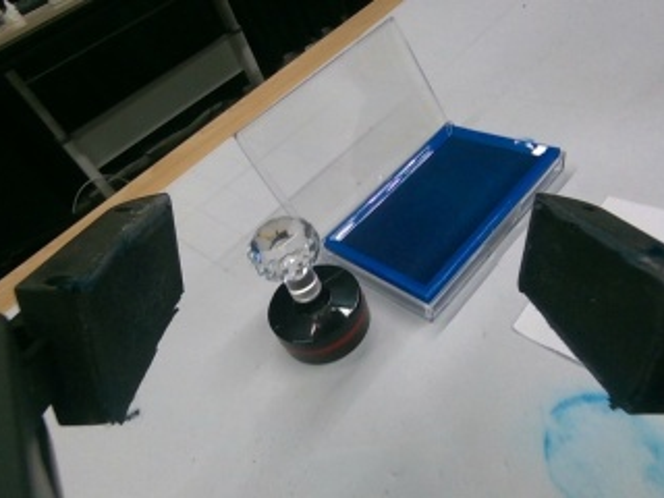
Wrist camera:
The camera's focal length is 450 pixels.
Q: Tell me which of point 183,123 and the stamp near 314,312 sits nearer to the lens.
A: the stamp near 314,312
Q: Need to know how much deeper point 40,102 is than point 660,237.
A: about 115.9 centimeters
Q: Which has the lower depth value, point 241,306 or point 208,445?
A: point 208,445
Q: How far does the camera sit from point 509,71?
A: about 37.7 centimeters
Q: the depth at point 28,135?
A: about 141.8 centimeters
